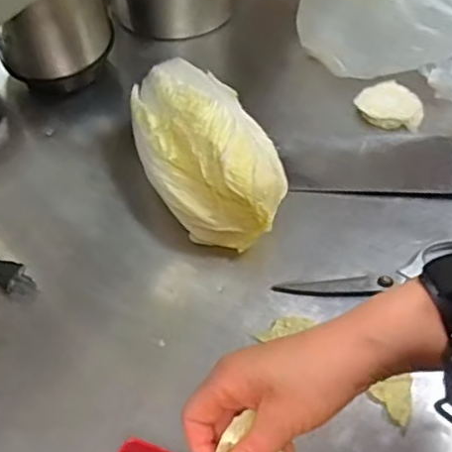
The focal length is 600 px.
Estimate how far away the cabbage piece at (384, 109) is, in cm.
69.7
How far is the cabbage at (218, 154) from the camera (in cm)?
62.0
